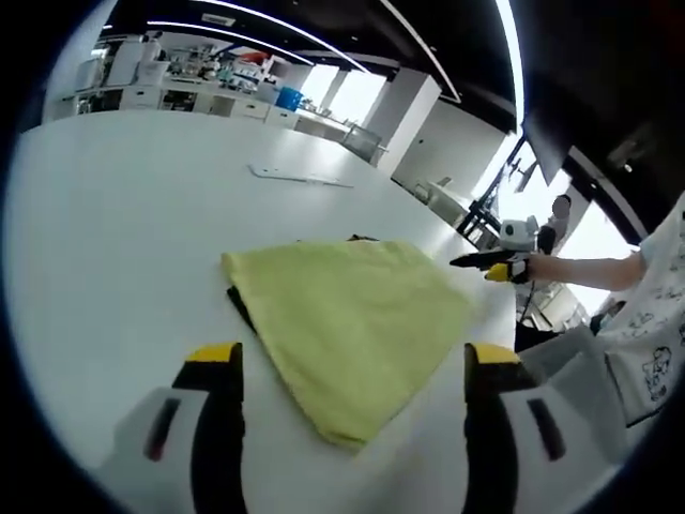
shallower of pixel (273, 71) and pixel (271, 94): pixel (271, 94)
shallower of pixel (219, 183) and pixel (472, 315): pixel (219, 183)
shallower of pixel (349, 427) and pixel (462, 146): pixel (349, 427)
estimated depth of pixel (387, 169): 15 ft
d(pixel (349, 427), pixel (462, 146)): 18 ft
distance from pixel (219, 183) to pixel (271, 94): 9 ft
